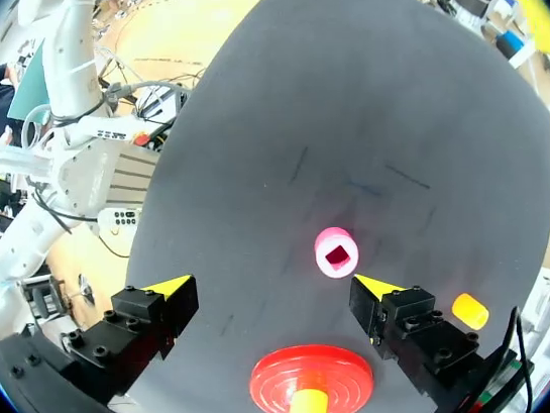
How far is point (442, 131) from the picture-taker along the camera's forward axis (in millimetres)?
179

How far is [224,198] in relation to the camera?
23.9 cm

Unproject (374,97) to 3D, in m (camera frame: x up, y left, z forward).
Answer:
(0.122, -0.111, 0.198)

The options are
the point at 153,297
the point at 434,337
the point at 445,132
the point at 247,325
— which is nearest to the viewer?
the point at 434,337

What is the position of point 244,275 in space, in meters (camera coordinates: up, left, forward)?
(-0.079, 0.035, 0.235)

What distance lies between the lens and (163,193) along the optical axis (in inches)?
10.26

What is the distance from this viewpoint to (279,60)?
0.733ft

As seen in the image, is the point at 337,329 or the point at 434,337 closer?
the point at 434,337

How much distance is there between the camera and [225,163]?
238mm

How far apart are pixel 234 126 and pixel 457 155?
0.27m

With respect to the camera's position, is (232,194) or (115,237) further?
(115,237)

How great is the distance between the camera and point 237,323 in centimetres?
23.9

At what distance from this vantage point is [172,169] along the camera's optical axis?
10.12 inches

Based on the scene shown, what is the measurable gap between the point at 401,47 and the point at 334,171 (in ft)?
0.67

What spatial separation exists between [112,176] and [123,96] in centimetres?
18.3

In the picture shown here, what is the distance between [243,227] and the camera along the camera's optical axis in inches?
9.21

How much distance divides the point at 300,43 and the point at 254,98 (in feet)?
0.33
